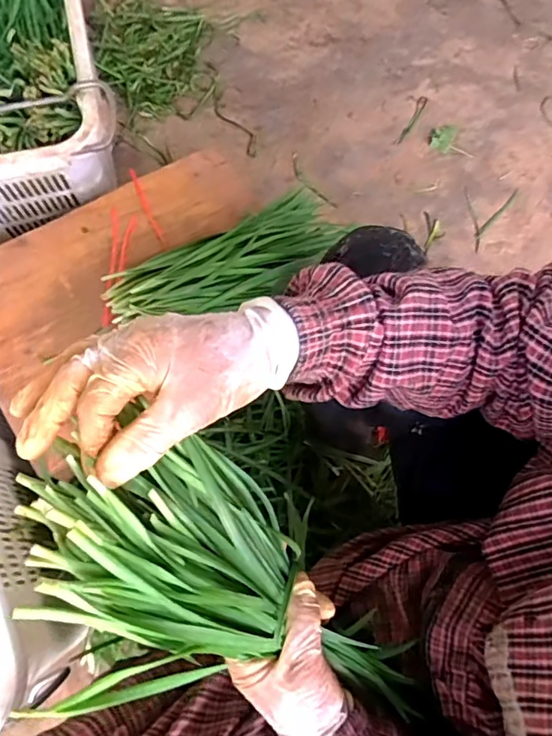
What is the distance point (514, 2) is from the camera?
4.086ft

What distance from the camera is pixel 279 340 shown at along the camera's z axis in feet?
1.020

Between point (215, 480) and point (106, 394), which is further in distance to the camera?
point (215, 480)

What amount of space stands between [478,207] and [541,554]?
34.93 inches

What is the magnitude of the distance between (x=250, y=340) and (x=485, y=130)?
110.5cm

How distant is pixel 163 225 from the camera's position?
2.426 ft

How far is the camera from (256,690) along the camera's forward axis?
1.170 feet

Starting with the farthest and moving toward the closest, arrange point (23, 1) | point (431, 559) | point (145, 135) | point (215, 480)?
point (145, 135) → point (23, 1) → point (431, 559) → point (215, 480)

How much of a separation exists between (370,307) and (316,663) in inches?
9.68

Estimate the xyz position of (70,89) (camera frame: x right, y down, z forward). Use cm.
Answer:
(-28.7, -38.9, 70.9)

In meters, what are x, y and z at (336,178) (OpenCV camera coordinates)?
(0.128, -0.401, 1.077)

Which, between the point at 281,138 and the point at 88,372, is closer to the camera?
the point at 88,372

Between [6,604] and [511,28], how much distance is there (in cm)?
153.7

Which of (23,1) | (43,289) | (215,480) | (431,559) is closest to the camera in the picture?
(215,480)

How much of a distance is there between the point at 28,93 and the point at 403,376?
0.681 m

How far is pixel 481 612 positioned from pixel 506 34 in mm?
1351

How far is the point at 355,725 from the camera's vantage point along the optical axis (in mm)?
358

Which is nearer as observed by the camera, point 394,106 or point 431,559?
point 431,559

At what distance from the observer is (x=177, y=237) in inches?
29.01

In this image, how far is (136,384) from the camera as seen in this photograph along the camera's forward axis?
0.933 feet

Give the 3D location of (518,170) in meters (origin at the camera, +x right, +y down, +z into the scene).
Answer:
(0.529, -0.431, 1.108)

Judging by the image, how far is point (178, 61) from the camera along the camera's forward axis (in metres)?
1.155

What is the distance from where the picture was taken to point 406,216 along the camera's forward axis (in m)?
1.070
